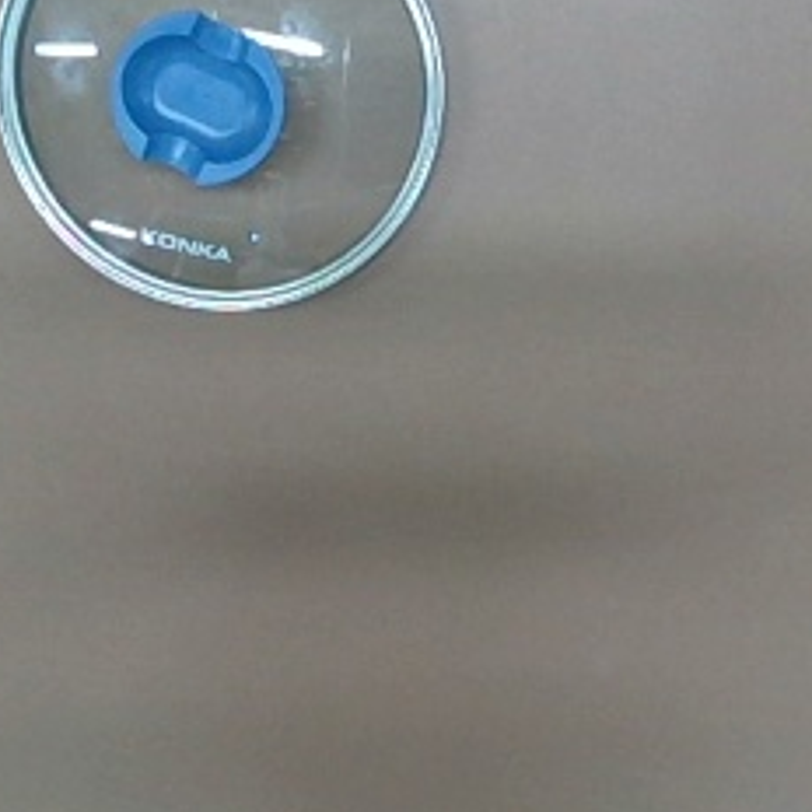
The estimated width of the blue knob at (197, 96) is 6.2 centimetres.
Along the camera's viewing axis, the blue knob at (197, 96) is 48.0 centimetres out.
